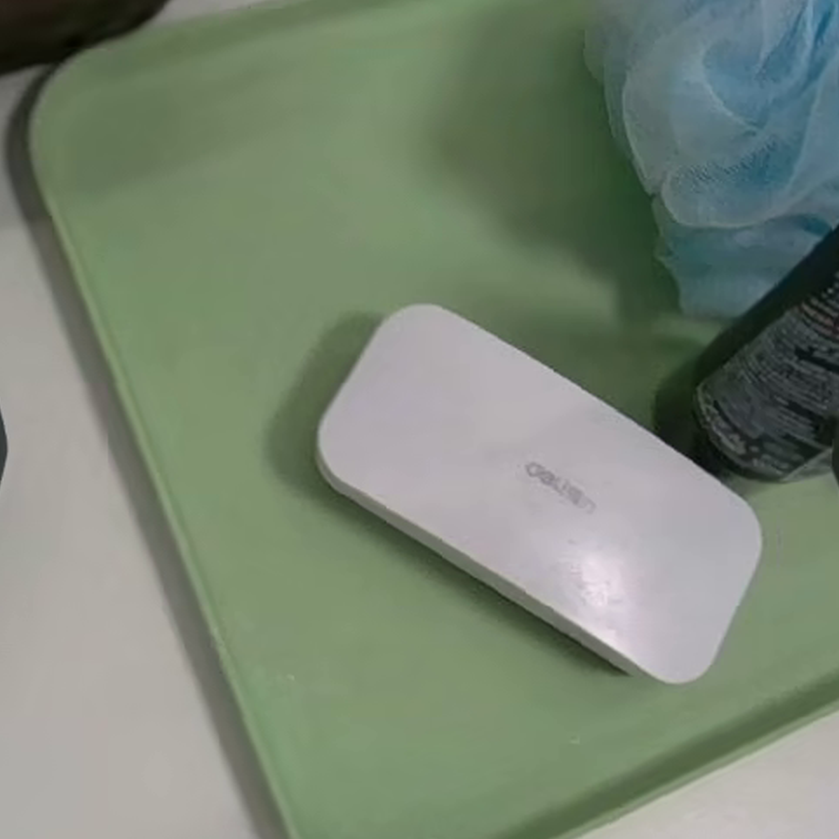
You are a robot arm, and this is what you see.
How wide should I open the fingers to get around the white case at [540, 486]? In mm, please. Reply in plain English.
The white case at [540, 486] is approximately 63mm in width.

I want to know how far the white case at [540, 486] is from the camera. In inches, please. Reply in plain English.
From the viewpoint of this photo, the white case at [540, 486] is 12.3in away.

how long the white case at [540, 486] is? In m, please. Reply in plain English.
Measured end to end, the white case at [540, 486] is approximately 0.129m.

